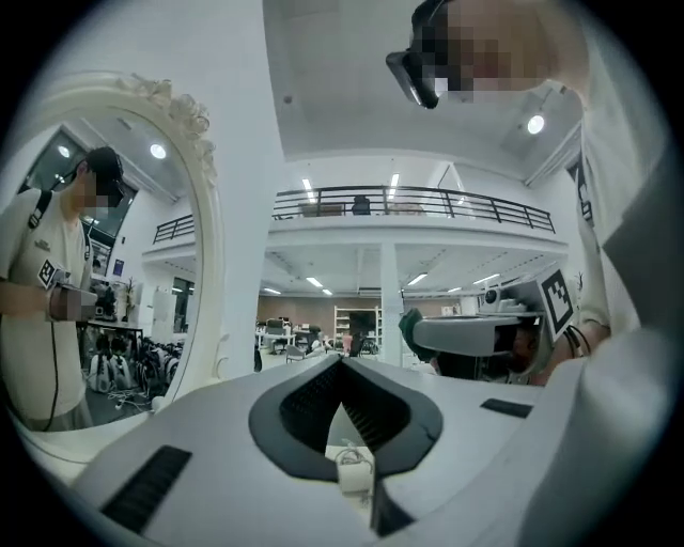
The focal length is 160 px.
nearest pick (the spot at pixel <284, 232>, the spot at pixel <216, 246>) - the spot at pixel <216, 246>
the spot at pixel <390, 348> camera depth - 7 ft
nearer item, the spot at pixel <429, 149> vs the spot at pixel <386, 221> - the spot at pixel <386, 221>
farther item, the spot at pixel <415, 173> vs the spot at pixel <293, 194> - the spot at pixel <415, 173>
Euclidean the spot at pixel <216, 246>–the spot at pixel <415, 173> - 17 ft
